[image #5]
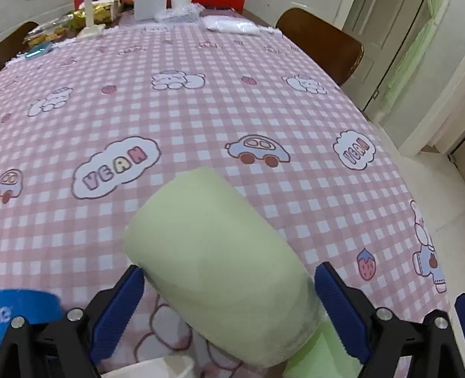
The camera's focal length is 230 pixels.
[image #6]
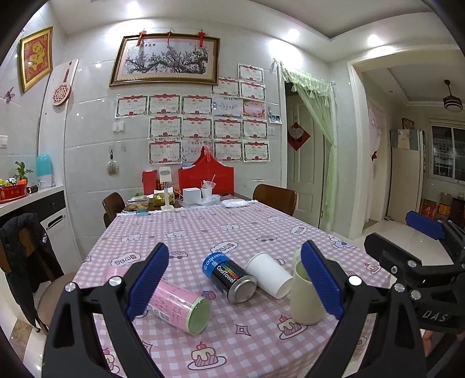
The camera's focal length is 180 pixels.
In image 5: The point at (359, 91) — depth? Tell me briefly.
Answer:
Estimated at 70.7 in.
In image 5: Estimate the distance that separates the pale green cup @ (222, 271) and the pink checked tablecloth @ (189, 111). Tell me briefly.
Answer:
~8.7 in
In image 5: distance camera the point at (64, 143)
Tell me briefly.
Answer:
Approximately 8.3 in.
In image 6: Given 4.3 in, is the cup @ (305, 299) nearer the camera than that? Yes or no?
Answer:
no
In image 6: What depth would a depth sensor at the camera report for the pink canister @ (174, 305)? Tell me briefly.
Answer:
The camera is 8.5 in from the pink canister @ (174, 305).
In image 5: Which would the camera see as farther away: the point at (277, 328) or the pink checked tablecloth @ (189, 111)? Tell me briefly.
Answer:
It's the pink checked tablecloth @ (189, 111).
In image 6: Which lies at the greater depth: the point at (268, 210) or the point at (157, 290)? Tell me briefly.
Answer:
Looks like the point at (268, 210).
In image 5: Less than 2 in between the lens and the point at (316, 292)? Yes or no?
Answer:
no
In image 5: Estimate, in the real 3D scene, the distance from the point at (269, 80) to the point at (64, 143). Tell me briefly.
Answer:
Straight line: 12.4 in.
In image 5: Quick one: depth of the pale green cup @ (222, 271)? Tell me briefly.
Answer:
3.7 in.
